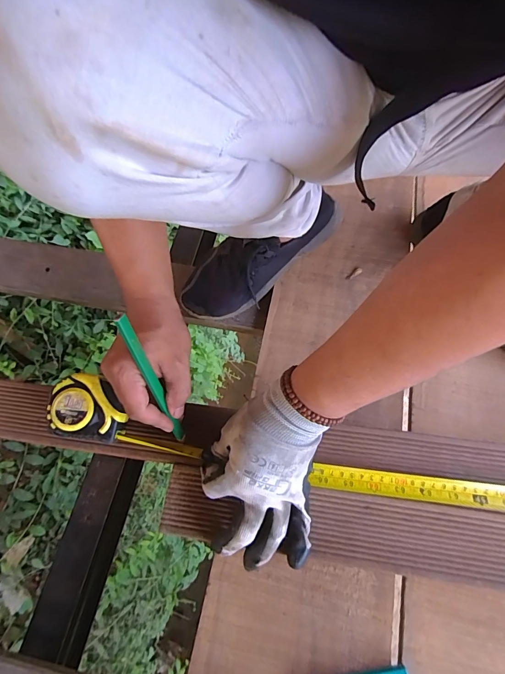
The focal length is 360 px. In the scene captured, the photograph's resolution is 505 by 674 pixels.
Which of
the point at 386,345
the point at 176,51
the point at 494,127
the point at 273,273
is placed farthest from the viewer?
the point at 273,273

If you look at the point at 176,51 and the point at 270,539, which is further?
the point at 270,539

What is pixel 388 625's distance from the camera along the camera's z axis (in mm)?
350

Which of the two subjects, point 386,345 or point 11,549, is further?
point 11,549

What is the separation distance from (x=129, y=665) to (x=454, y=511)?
2033 millimetres

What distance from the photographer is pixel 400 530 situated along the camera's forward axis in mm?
351

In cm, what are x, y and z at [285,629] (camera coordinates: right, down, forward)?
(3.2, 28.7, 35.5)

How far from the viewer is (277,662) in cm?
34.4

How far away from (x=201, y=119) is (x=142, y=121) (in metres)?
0.031

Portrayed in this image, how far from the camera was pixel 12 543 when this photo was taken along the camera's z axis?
4.420 feet

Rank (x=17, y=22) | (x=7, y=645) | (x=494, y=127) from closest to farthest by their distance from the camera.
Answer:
1. (x=17, y=22)
2. (x=494, y=127)
3. (x=7, y=645)

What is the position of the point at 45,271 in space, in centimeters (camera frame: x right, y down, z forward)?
(-32.0, -10.1, 55.7)

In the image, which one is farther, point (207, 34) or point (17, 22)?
point (207, 34)

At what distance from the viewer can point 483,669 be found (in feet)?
1.106

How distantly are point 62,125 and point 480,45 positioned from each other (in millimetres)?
246

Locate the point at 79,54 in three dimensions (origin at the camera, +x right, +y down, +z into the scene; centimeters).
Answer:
(-6.6, -10.8, 13.8)

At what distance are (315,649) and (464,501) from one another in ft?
0.666

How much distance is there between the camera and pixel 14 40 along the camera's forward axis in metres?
0.131

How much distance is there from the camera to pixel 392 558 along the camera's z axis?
342 mm

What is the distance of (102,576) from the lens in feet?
1.764

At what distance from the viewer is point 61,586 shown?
45.4 centimetres

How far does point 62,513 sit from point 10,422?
1.292 meters

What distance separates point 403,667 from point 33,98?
0.499 m
